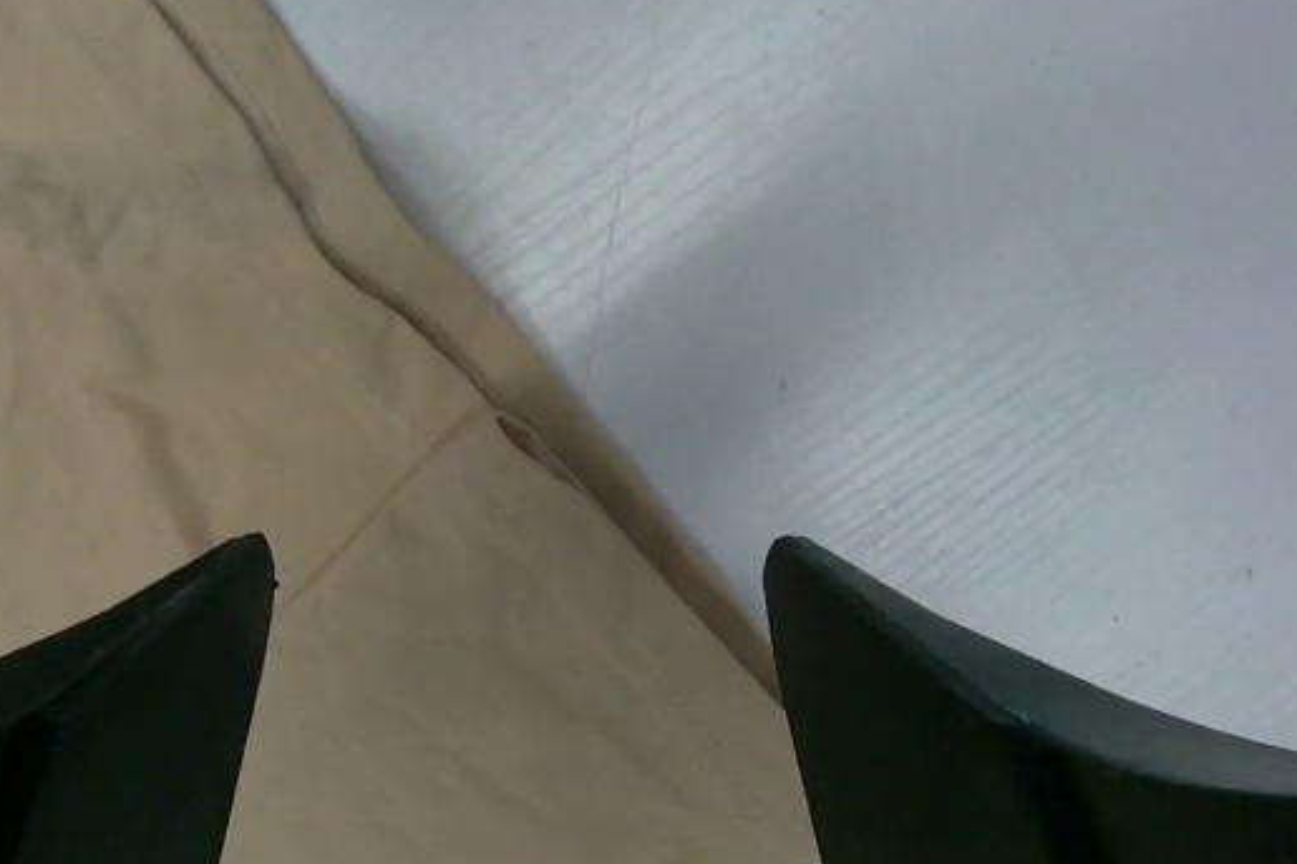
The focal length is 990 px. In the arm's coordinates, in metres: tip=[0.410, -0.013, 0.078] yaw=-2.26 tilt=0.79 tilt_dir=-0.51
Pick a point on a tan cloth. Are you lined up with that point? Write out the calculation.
Tan cloth: at (61, 308)
Where the gripper would land, going straight down: (573, 498)
Offset right in the image ≈ -0.116 m
Offset up in the image ≈ 0.040 m
Image right, in the arm's axes = (cos(yaw), sin(yaw)) = (cos(-2.26), sin(-2.26)) = (-0.636, -0.772)
Image up, in the arm's axes = (-sin(yaw), cos(yaw)) = (0.772, -0.636)
Move = offset right × image right + offset up × image up = -0.116 × (-0.636, -0.772) + 0.040 × (0.772, -0.636) = (0.105, 0.064) m
New position = tip + move = (0.410, -0.013) + (0.105, 0.064) = (0.515, 0.051) m
Distance to move = √(0.105² + 0.064²) = 0.123 m
Lined up (within 0.02 m)? 0.123 ≥ 0.02, so no
